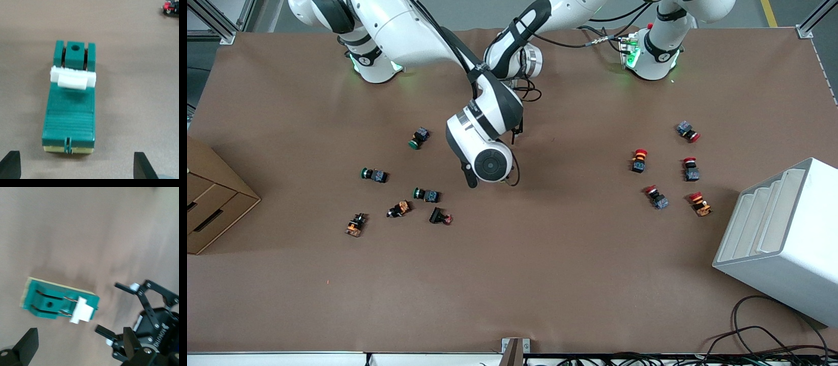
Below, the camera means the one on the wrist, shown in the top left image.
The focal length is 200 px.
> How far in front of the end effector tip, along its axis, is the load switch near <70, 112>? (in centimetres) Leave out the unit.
1
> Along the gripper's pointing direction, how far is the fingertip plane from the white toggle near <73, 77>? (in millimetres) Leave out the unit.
15
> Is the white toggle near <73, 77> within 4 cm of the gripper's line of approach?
No
